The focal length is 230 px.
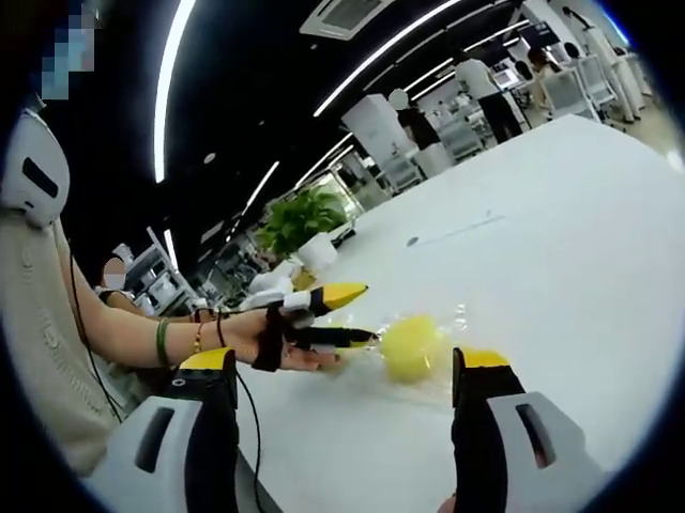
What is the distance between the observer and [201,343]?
0.232m

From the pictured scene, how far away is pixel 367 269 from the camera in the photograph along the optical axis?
610mm

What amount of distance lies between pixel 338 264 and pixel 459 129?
2862mm

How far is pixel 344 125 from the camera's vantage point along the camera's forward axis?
5095 millimetres

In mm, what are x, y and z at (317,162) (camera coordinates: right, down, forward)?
(-698, -2320, 5474)

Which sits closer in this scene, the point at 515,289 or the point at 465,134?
the point at 515,289

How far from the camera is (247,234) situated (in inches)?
225.35

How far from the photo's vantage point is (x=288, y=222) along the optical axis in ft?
2.675

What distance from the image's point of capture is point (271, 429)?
0.278m

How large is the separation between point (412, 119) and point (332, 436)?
8.868ft

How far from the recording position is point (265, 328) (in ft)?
0.873

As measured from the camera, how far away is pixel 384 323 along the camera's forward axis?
0.364 m

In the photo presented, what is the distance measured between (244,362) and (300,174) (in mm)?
5841

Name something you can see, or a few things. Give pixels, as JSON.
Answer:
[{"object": "air vent", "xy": [347, 15]}]

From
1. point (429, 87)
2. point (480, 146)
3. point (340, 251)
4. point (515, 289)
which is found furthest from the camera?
point (429, 87)

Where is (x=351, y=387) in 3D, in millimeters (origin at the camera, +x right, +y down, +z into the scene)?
(10, 191, 279)

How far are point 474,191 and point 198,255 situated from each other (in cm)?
642.4

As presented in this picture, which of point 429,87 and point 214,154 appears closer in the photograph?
point 214,154
